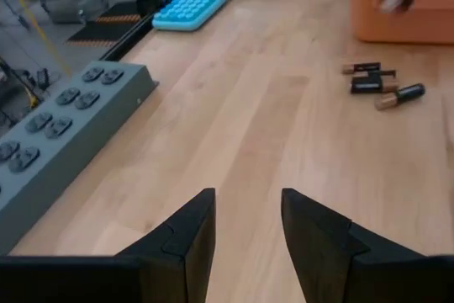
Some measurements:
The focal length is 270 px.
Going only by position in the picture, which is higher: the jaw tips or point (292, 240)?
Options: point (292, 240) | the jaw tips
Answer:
the jaw tips
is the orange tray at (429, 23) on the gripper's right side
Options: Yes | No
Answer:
Yes
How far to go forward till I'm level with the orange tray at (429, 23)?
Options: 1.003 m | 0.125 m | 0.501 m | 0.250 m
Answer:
0.250 m
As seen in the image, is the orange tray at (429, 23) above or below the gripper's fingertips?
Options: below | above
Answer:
above
